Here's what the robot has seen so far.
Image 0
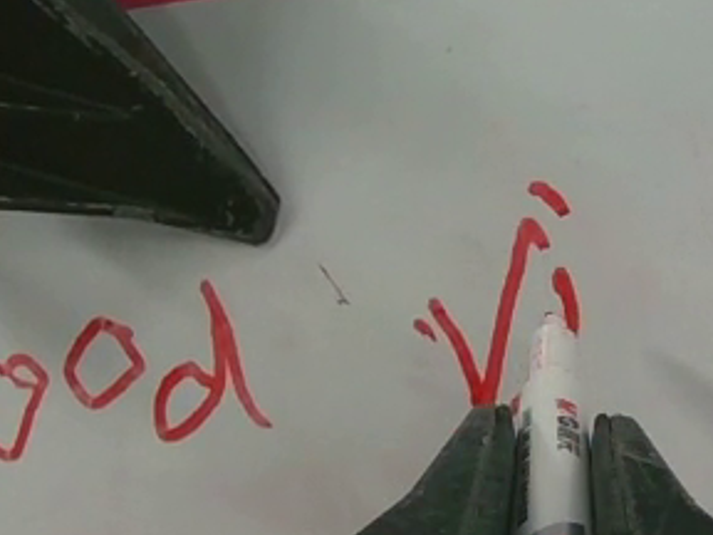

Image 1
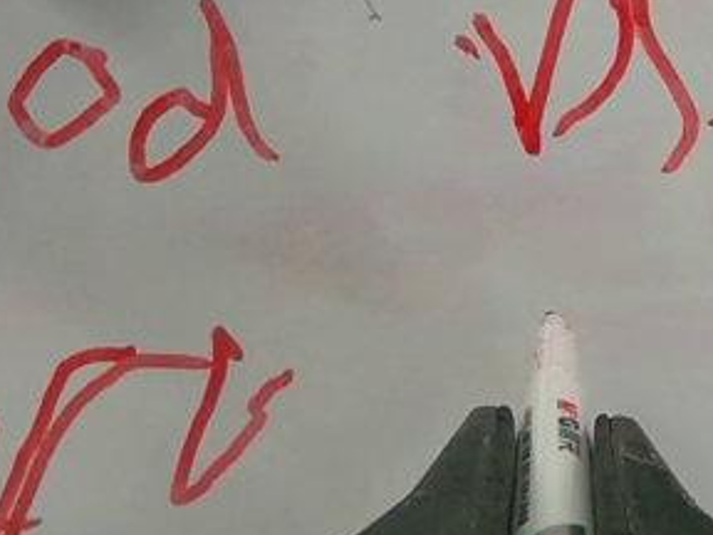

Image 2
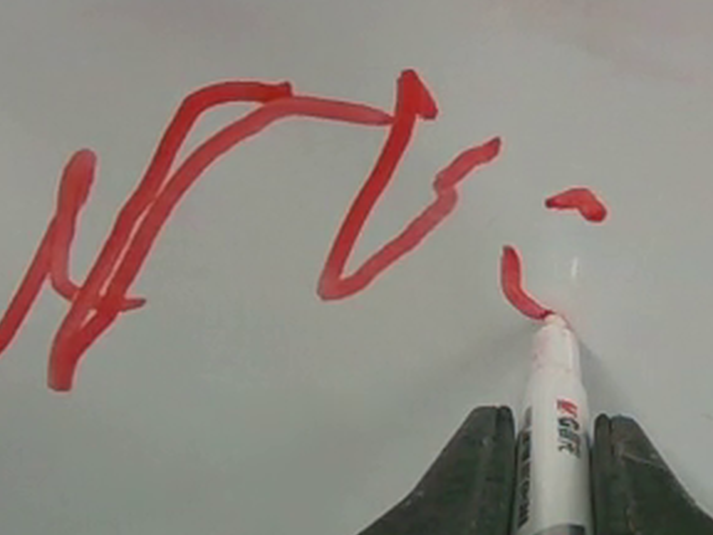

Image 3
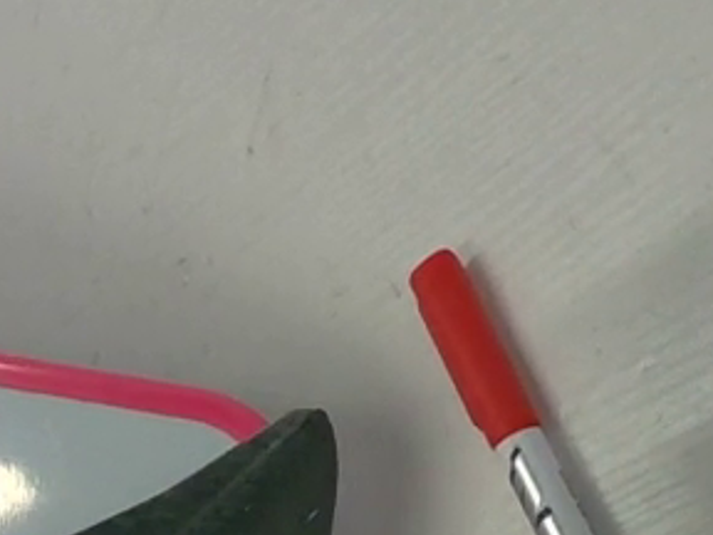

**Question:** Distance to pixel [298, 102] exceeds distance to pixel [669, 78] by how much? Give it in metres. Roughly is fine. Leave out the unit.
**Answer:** 0.06

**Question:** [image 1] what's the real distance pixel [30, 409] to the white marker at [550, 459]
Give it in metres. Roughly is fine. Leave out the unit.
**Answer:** 0.15

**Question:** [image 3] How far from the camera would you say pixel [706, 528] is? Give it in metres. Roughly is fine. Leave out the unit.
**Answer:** 0.18

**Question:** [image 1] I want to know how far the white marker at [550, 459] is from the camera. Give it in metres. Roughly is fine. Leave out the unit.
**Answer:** 0.13

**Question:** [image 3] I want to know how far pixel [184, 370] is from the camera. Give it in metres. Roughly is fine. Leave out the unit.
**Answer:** 0.27

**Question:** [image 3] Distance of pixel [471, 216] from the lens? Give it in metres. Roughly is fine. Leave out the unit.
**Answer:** 0.23

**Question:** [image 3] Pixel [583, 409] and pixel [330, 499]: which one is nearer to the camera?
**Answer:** pixel [330, 499]

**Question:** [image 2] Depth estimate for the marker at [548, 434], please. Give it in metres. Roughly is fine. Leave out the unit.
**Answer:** 0.13

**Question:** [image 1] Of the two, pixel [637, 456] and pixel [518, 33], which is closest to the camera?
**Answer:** pixel [637, 456]

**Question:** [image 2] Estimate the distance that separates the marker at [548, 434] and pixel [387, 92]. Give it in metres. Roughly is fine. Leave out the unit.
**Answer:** 0.06

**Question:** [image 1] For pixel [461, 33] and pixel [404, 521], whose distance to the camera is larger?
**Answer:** pixel [461, 33]

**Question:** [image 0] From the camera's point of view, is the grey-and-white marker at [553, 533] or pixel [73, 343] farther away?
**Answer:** pixel [73, 343]

